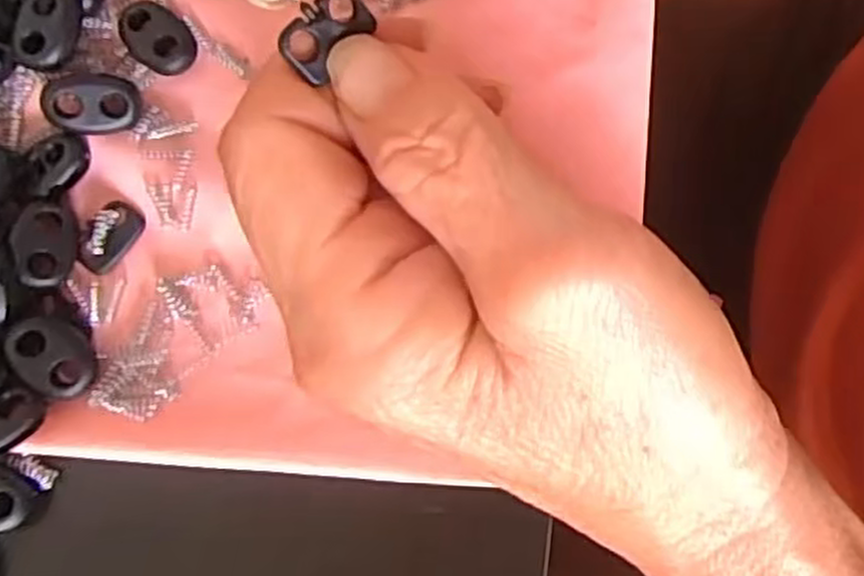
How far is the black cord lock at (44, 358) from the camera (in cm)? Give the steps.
Edges: (5, 357), (97, 357)
True size: about 2.1 cm
Size in pixels = 97 - 5 = 92 px
Focal length: about 800 px
Distance from the camera = focal length * true size / size in pixels = 800 * 2.1 / 92 = 18.3 cm
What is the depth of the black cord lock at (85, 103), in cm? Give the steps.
Edges: (40, 103), (142, 103)
True size: about 2.5 cm
Size in pixels = 142 - 40 = 102 px
Distance from the camera = focal length * true size / size in pixels = 800 * 2.5 / 102 = 19.6 cm
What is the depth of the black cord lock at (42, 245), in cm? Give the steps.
Edges: (42, 201), (42, 288)
True size: about 2.1 cm
Size in pixels = 288 - 201 = 87 px
Distance from the camera = focal length * true size / size in pixels = 800 * 2.1 / 87 = 19.3 cm
